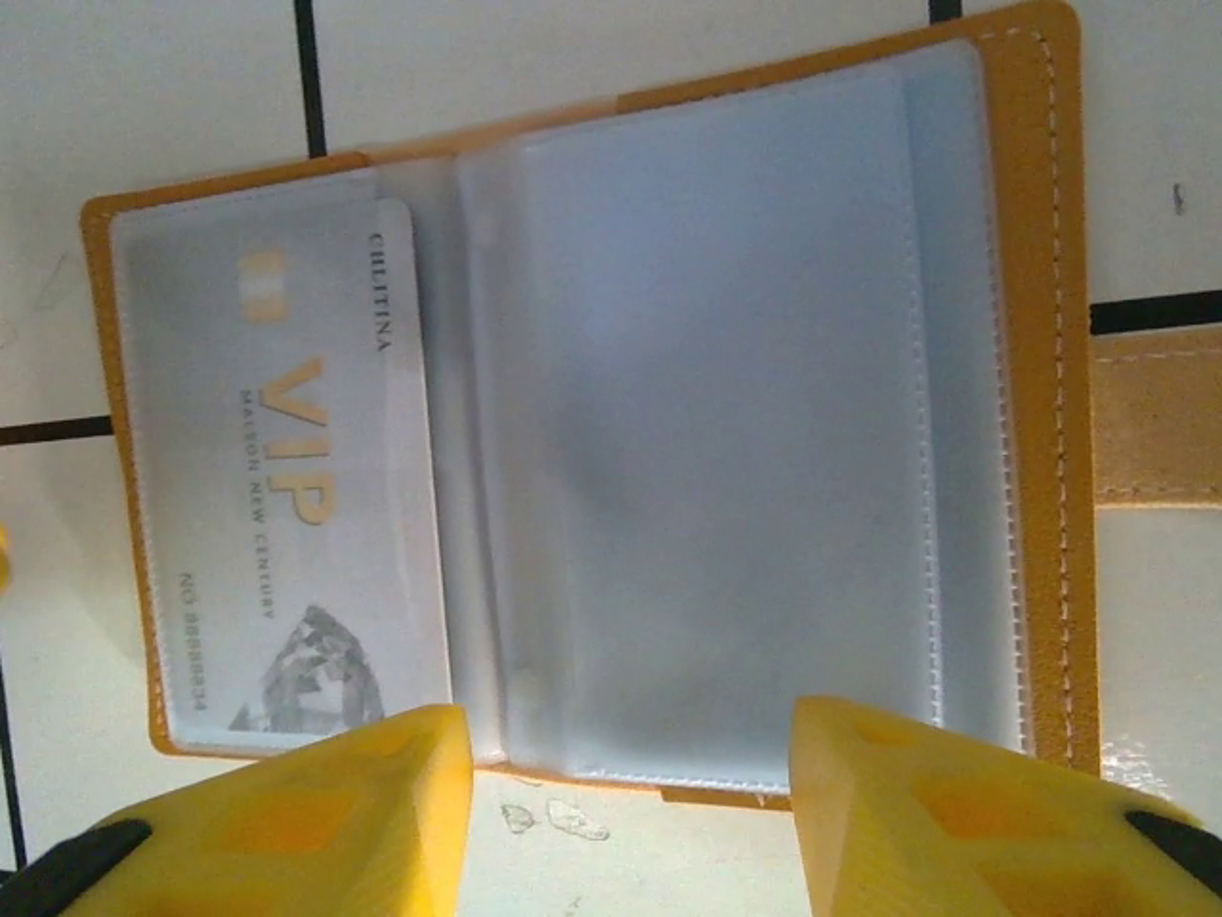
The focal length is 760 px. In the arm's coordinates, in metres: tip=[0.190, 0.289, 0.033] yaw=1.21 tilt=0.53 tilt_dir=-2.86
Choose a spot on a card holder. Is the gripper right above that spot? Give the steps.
Card holder: pixel (638, 553)
Where the gripper would land: (674, 687)
Offset right in the image ≈ -0.005 m
Offset up in the image ≈ 0.021 m
Image right, in the arm's axes = (cos(yaw), sin(yaw)) = (cos(1.21), sin(1.21)) = (0.353, 0.936)
Image up, in the arm's axes = (-sin(yaw), cos(yaw)) = (-0.936, 0.353)
Move = offset right × image right + offset up × image up = -0.005 × (0.353, 0.936) + 0.021 × (-0.936, 0.353) = (-0.021, 0.003) m
New position = tip + move = (0.190, 0.289) + (-0.021, 0.003) = (0.169, 0.292) m
Distance to move = √((-0.021)² + 0.003²) = 0.021 m
Lined up (within 0.02 m)? 0.021 ≥ 0.02, so no
